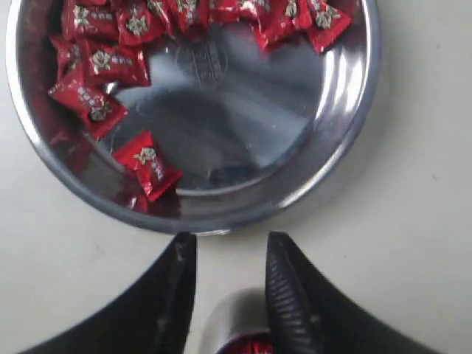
To tap the red candy at pixel (140, 156) on the edge farthest from the gripper, which edge should the gripper aim for, left or right as seen by the camera?
[a] right [b] left
b

If this photo were rotated 180 degrees, would the red candy at pixel (140, 156) end up left of centre?
[a] yes [b] no
b

